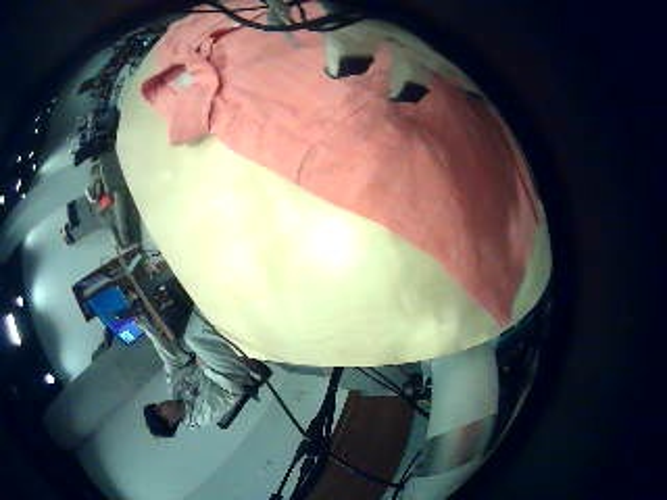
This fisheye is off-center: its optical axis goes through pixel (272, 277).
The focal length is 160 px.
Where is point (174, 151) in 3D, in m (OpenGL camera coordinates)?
(-0.123, 0.158, -0.138)

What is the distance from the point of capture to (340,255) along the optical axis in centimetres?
10.8

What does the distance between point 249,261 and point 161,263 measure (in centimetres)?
276.4

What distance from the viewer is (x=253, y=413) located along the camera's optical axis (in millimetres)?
1477

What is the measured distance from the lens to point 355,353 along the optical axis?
0.484 ft

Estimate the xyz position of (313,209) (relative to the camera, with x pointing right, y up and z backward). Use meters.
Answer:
(0.029, 0.047, -0.102)

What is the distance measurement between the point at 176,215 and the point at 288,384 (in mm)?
2037

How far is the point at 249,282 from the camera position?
7.19 inches

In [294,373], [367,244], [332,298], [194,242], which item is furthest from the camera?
[294,373]

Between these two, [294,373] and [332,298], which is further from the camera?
[294,373]

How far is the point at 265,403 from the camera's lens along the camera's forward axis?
1.559 metres

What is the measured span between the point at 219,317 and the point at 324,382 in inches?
64.54

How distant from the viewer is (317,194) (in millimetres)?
93

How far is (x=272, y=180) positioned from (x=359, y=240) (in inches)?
3.03

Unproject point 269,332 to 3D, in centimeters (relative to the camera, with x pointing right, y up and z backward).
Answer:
(-0.4, -8.0, -21.8)

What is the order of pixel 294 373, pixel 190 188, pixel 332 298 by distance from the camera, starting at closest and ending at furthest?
pixel 332 298 → pixel 190 188 → pixel 294 373

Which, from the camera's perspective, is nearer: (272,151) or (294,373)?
(272,151)

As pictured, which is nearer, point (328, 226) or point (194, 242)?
point (328, 226)

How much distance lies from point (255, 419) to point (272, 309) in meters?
2.019

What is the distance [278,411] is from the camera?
1378 mm

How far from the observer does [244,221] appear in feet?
0.459

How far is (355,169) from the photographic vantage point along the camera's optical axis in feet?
0.238

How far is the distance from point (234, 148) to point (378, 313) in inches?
7.13
